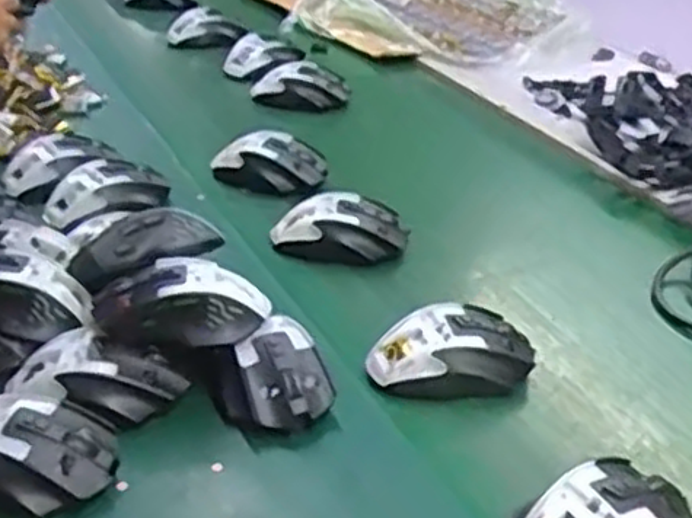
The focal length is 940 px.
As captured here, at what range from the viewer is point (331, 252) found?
793 millimetres

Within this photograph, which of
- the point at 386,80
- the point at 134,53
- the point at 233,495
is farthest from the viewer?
the point at 134,53

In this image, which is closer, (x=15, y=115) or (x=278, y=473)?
(x=278, y=473)

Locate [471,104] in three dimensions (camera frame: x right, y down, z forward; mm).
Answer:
(146, -181, 1119)

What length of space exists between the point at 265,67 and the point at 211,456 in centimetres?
65.3

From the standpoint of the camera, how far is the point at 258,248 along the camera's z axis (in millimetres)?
809

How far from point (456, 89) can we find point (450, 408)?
1.936 ft

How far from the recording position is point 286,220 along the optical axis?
82.0cm

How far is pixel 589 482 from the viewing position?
0.530m

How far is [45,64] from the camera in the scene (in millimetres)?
1140

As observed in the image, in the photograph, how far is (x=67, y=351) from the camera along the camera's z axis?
2.001ft

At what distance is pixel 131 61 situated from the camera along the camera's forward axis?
1.434m

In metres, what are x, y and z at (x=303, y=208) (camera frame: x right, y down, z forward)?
(-0.037, -0.044, 0.823)

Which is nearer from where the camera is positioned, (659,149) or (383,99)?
(659,149)

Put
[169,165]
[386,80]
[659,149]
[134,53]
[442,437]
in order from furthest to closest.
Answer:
[134,53]
[386,80]
[659,149]
[169,165]
[442,437]

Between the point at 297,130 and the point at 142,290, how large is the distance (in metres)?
0.510

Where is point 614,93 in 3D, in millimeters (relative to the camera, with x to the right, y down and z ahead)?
(312, -193, 1127)

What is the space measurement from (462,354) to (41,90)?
0.603 m

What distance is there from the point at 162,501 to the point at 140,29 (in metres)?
1.042

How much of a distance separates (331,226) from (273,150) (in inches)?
5.67

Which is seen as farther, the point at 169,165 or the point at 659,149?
the point at 659,149

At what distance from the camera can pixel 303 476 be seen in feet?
1.874

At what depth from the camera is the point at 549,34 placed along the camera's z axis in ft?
4.166
